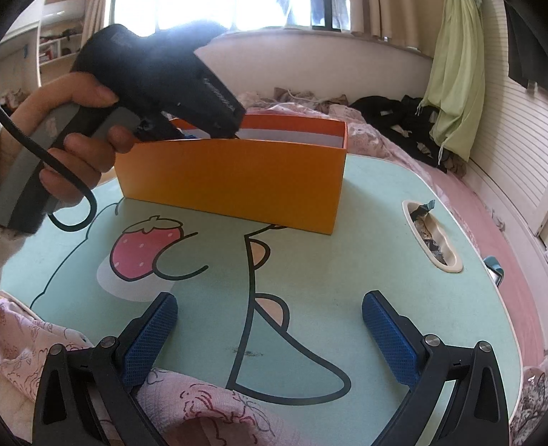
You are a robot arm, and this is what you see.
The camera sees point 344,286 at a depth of 131 mm.
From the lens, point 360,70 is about 1058 mm away.
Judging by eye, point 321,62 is 1059 mm from the camera.
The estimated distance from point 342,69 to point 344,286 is 1419 mm.
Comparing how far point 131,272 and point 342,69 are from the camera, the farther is point 342,69.
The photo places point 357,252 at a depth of 156 mm.
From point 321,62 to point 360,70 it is 249 mm.
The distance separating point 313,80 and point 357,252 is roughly 1343 mm.
